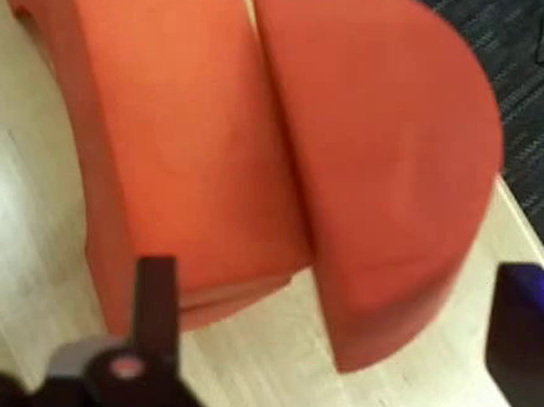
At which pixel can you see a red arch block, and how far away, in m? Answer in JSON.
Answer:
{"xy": [150, 13], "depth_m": 0.195}

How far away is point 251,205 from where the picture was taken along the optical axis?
191 mm

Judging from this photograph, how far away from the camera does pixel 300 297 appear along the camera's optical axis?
0.313 meters

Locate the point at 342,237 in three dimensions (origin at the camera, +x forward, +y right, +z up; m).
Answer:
(0.183, 0.013, -0.007)

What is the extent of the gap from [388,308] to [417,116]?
0.129ft

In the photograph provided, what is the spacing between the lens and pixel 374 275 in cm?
18.2

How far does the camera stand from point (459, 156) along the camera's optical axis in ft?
0.623

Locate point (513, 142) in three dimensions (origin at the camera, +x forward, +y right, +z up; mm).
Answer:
(1600, 403, 102)

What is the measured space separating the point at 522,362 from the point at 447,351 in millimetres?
166

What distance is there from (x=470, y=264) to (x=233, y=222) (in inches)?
6.50

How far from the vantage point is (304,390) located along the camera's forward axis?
0.306 metres

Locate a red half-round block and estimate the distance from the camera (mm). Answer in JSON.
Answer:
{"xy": [397, 136], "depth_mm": 188}

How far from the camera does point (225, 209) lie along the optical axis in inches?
7.45

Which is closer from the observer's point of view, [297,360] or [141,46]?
[141,46]

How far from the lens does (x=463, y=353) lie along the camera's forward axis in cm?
32.5

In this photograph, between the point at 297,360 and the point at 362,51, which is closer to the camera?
the point at 362,51

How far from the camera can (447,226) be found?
0.188 meters
